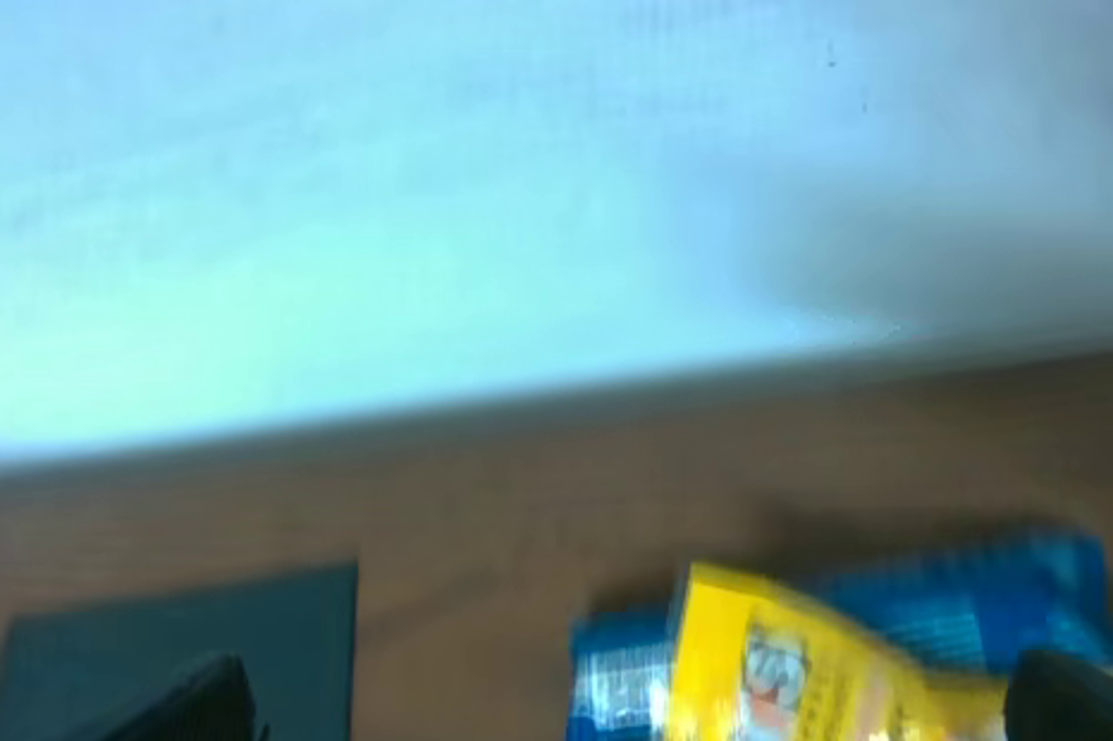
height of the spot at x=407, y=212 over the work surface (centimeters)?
about 9.1 centimeters
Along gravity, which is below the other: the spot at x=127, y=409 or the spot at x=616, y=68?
the spot at x=127, y=409
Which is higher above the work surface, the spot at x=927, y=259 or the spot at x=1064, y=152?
the spot at x=1064, y=152
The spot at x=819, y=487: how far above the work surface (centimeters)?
about 0.0 centimeters
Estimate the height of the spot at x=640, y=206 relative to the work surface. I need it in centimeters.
about 7.0 centimeters
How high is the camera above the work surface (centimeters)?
about 28.4 centimeters
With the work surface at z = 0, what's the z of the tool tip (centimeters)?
about 18.8 centimeters
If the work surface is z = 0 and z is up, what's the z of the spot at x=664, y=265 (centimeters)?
about 4.0 centimeters
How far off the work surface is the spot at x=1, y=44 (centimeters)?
about 17.4 centimeters
